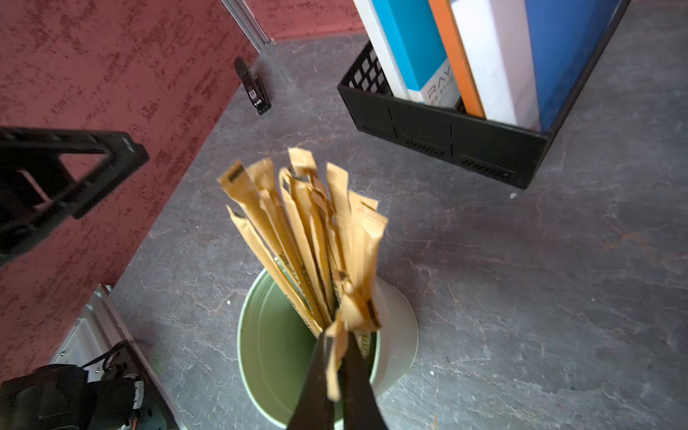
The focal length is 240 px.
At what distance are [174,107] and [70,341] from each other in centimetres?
53.8

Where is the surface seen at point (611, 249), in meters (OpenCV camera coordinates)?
(0.254, 0.033, 0.225)

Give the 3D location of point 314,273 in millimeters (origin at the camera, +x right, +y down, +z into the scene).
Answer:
(-13, 29, 122)

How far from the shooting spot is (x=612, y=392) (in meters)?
0.193

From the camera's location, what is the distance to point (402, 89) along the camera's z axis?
27.7 cm

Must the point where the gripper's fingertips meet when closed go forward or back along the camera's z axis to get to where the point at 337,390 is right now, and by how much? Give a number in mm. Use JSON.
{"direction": "back", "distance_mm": 26}

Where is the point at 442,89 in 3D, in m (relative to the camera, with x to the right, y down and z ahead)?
(0.115, -0.128, 0.271)

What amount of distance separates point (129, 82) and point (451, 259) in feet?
2.298

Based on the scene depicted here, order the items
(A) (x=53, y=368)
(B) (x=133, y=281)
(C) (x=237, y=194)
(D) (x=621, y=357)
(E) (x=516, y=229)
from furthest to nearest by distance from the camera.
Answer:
(B) (x=133, y=281), (A) (x=53, y=368), (E) (x=516, y=229), (D) (x=621, y=357), (C) (x=237, y=194)

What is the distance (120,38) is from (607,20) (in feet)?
2.575

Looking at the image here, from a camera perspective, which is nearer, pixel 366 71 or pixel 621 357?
pixel 621 357

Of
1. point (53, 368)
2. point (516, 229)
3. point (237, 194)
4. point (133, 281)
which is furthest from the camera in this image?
point (133, 281)

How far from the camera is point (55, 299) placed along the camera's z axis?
515 mm

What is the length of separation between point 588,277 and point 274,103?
576 mm

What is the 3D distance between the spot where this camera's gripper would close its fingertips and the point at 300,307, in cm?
4.0

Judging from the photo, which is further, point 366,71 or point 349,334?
point 366,71

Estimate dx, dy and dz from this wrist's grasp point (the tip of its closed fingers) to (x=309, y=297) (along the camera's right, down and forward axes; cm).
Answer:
(-1.6, -0.9, 3.0)

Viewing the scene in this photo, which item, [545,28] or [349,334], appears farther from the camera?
[545,28]

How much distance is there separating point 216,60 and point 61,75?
1.007 ft

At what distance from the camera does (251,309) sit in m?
0.186

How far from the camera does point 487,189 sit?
0.290 meters

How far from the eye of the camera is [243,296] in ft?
1.250

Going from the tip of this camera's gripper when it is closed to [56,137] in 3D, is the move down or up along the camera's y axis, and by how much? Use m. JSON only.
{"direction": "up", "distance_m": 0.088}

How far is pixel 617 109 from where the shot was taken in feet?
0.869

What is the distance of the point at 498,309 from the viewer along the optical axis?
243 mm

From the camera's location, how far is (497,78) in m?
0.197

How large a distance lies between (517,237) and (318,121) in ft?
1.183
